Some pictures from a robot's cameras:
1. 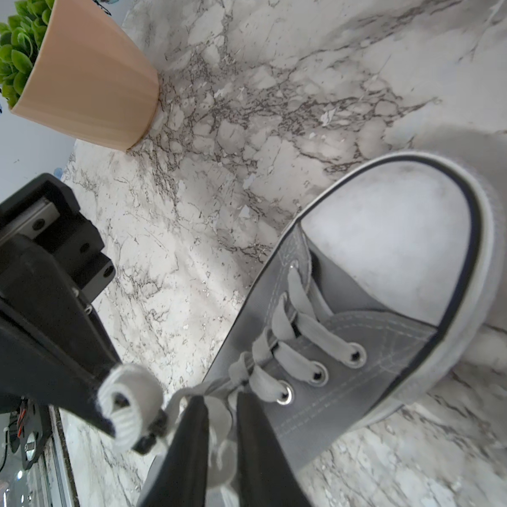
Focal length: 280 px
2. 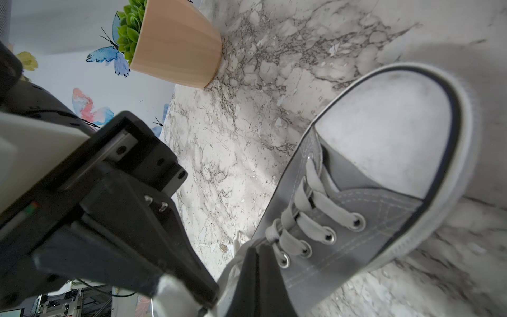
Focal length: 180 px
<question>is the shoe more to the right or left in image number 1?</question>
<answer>Right.</answer>
